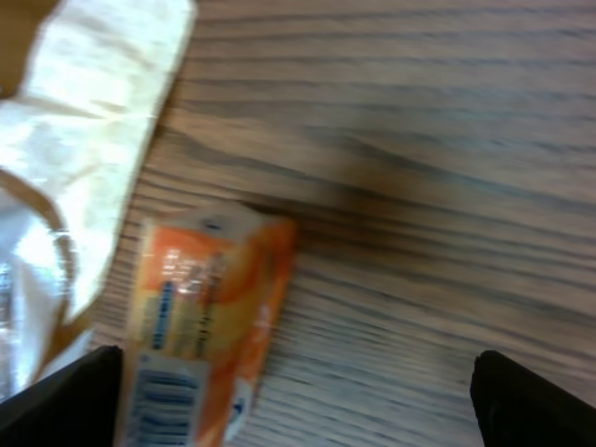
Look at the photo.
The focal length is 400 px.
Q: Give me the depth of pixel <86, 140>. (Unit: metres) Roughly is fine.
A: 0.13
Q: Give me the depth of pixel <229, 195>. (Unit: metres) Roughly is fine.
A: 0.14
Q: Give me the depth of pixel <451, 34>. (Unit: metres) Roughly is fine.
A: 0.11
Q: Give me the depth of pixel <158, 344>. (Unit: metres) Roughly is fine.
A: 0.08
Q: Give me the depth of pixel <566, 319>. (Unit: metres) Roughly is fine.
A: 0.11
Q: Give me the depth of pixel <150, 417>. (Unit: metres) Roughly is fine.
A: 0.08
